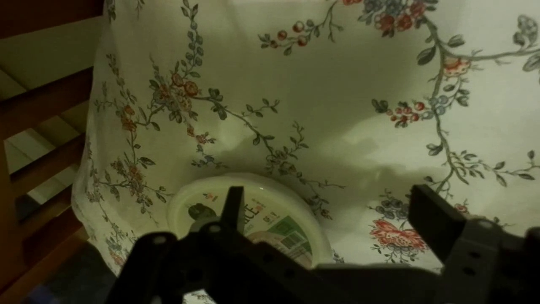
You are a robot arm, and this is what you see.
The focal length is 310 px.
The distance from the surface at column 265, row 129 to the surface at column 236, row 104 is 2.5 cm.
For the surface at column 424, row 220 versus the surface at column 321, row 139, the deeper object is the surface at column 321, row 139.
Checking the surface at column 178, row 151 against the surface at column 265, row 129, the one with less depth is the surface at column 265, row 129.
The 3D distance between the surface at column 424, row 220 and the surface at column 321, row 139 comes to 7.3 cm.
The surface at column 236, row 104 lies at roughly 20.0 cm from the camera.
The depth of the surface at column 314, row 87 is 17.4 cm.
